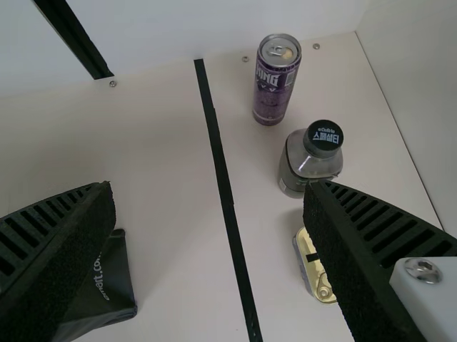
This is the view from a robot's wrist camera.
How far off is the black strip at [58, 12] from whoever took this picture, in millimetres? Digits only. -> 398
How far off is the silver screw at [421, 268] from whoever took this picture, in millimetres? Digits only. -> 61
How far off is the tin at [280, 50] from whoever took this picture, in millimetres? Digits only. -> 353
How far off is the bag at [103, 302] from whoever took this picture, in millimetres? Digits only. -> 354
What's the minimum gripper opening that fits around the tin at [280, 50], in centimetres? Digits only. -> 5.2
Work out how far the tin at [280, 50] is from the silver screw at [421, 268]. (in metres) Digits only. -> 0.341
